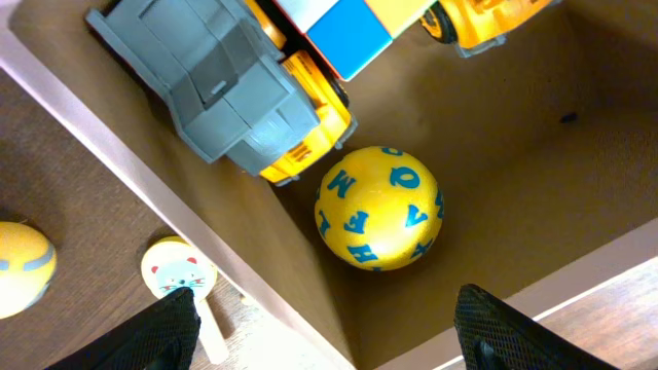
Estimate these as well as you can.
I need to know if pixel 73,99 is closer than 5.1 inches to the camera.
Yes.
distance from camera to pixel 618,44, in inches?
Approximately 6.4 inches.
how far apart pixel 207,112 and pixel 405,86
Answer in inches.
Approximately 4.6 inches.
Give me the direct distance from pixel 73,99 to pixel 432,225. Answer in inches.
Approximately 5.8 inches.
